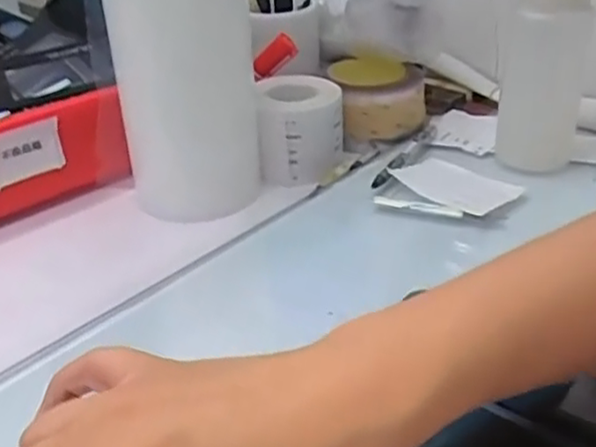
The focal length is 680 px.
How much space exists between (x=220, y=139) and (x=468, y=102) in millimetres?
297

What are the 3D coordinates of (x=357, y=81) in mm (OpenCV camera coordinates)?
(64, -152, 724)

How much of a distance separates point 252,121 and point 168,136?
0.077m

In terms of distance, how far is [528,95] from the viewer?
67.6cm

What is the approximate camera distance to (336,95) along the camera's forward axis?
0.658 meters

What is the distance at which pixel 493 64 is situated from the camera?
2.456ft

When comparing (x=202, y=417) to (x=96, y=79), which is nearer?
(x=202, y=417)

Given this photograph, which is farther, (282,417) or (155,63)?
(155,63)

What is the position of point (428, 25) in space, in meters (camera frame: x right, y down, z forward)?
(0.132, -0.200, 0.685)

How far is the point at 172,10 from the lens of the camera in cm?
54.1

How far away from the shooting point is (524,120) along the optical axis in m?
0.715

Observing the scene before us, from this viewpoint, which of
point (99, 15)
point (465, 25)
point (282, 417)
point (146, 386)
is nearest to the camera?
point (282, 417)

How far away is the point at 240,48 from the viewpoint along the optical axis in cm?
57.8

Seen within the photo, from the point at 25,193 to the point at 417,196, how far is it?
0.337 metres

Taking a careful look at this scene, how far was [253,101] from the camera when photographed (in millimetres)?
615

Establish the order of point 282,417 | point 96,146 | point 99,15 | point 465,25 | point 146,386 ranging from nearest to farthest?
point 282,417 → point 146,386 → point 99,15 → point 96,146 → point 465,25

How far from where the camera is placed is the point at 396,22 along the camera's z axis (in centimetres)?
69.4

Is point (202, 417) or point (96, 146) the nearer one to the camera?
point (202, 417)

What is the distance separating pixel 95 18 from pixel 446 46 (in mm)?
369

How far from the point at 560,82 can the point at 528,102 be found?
1.73 inches

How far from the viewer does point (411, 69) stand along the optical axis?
70.8 centimetres

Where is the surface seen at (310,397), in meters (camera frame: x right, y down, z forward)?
(0.004, 0.055, 0.217)

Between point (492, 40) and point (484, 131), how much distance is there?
10.9cm
